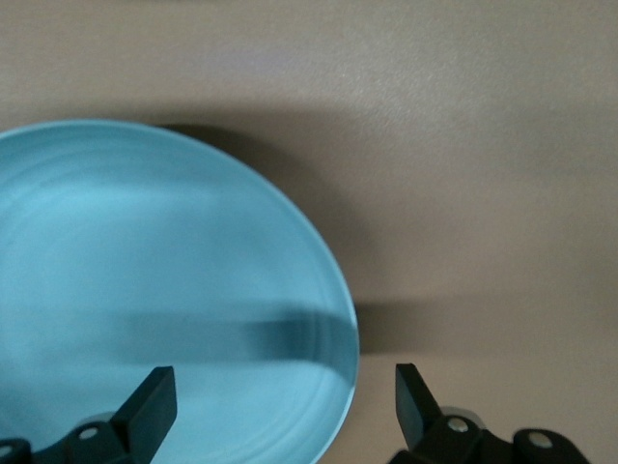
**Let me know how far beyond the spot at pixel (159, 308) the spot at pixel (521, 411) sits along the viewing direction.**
~2.6 centimeters.

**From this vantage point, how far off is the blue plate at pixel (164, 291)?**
~16.8 centimeters.

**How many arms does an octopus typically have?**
Eight arms

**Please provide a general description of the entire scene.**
A round, light blue plate lies on a plain beige surface and extends beyond the left edge of the view. Two black gripper fingers with visible screws reach in from the bottom. Soft shadows fall across the plate and the surface.

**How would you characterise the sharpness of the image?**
The image is somewhat soft, with little fine detail visible.

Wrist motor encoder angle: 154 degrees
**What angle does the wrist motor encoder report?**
The wrist motor encoder reports an angle of 154 degrees.

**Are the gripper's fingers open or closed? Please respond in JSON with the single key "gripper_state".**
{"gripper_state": "open"}

